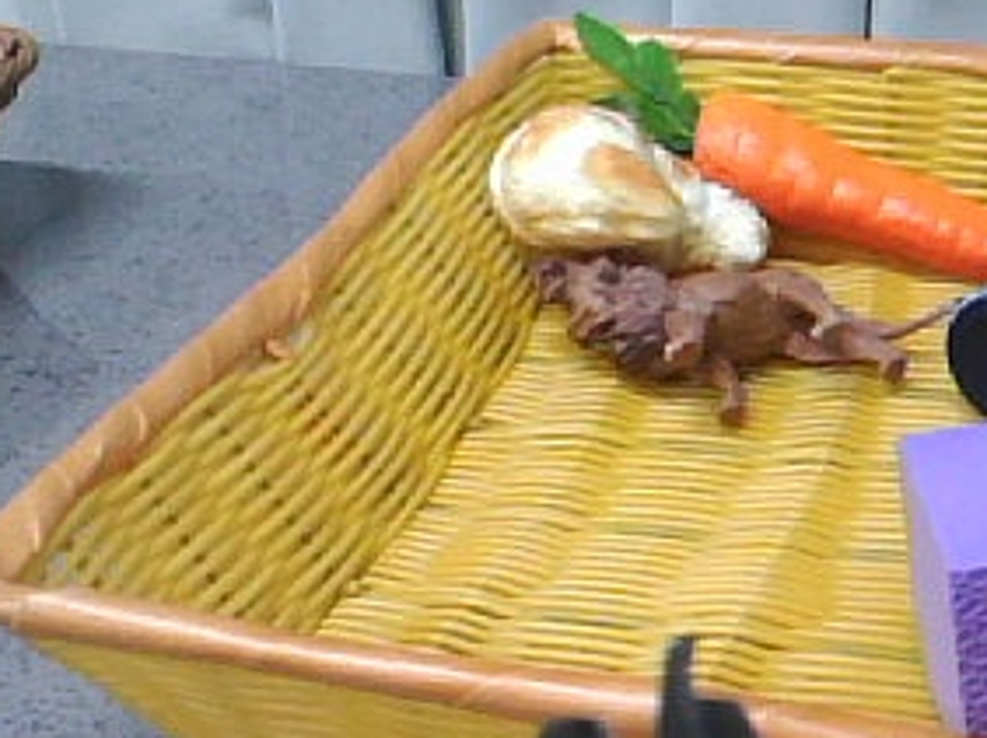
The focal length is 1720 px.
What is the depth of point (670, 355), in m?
0.507
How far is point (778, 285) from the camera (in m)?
0.531
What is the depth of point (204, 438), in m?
0.409
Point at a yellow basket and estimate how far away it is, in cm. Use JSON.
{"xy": [383, 533], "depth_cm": 45.2}
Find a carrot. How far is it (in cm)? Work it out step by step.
Location: (817, 183)
Endpoints: (764, 209), (807, 121)
Apparent span = √((807 − 764)² + (209 − 121)²) = 98 px
Physical span ≈ 3.5 cm
Distance = focal length × physical span ÷ apparent span = 1720 × 3.5 ÷ 98 = 61.4 cm
